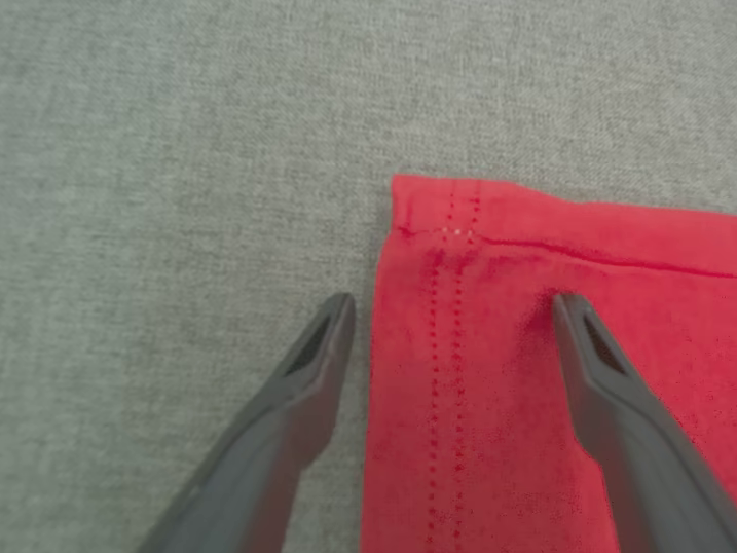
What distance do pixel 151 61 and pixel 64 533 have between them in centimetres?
9.1

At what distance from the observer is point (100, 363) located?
96mm

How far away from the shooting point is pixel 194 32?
11.3cm

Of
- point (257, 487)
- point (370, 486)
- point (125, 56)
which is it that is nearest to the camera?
point (257, 487)

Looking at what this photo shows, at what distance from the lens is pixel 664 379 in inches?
3.86

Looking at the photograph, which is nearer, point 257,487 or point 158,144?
point 257,487

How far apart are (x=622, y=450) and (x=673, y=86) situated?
0.092 meters

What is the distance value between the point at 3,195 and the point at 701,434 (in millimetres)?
147

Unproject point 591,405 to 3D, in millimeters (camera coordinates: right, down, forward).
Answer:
(35, 21, 76)

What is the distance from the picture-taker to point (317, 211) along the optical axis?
0.102 metres

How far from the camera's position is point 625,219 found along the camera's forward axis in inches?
4.09

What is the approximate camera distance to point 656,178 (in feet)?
0.341

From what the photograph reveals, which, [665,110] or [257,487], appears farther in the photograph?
[665,110]

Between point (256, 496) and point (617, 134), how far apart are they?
10.1 cm

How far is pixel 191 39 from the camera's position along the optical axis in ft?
0.369

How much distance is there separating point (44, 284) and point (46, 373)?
0.053 ft

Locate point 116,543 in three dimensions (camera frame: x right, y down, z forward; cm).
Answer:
(-4.1, 4.4, 8.9)

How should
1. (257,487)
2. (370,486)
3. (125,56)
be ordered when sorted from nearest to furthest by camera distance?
(257,487) < (370,486) < (125,56)

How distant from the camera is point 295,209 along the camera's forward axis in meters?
0.102

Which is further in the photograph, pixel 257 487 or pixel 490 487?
pixel 490 487

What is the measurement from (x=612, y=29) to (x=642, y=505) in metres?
0.113

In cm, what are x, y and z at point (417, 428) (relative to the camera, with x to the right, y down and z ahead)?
(0.9, 2.8, 9.4)

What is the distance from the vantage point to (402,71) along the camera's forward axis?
0.111 metres
